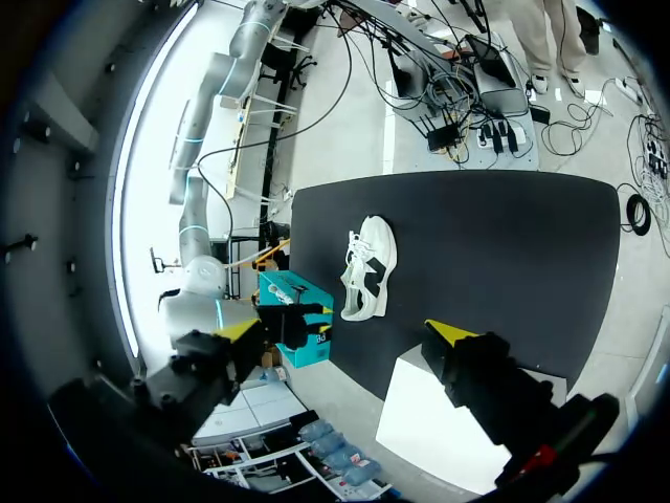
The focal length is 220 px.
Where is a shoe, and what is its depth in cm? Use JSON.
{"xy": [371, 259], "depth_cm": 55.7}
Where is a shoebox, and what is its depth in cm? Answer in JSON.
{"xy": [283, 287], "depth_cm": 82.6}
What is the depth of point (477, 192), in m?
0.394
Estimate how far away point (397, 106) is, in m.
1.026
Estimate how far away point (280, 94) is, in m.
3.211
